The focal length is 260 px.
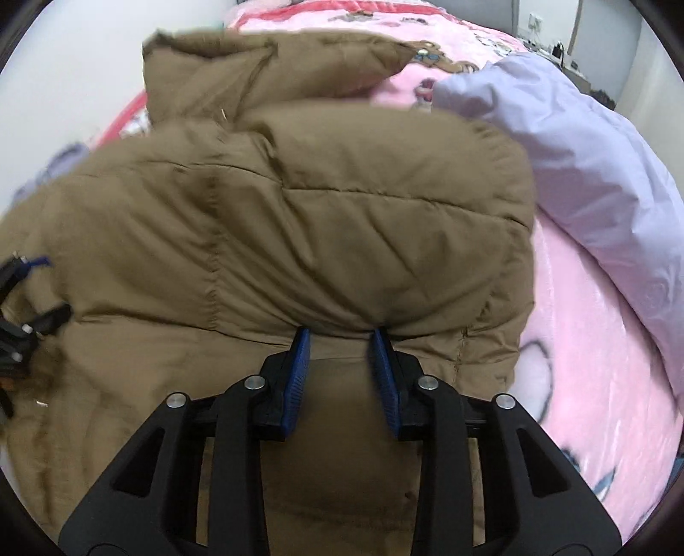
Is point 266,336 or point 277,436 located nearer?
point 277,436

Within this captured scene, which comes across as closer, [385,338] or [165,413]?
[165,413]

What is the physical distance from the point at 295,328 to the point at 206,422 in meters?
0.063

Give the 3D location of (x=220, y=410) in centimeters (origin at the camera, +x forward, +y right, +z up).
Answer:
(6.6, -3.5, -4.1)

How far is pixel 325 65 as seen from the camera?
8.56 inches

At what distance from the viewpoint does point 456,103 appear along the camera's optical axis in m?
0.189

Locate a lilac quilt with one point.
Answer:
[576,180]

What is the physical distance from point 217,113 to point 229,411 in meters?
0.268

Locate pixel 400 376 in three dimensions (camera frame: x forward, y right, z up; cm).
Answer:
(8.6, 2.1, -3.6)

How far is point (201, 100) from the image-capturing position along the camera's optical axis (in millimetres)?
212

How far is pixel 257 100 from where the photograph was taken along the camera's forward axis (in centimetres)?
21.4

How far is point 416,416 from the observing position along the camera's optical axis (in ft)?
0.225

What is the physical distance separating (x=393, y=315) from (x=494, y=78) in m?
0.303

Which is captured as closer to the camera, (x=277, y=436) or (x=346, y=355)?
(x=277, y=436)

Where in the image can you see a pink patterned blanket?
[576, 364]

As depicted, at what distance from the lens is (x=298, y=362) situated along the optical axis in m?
0.095

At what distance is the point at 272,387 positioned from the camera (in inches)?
3.17

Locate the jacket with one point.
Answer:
[299, 205]

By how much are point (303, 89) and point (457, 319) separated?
0.251 m

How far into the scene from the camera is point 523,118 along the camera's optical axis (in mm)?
161
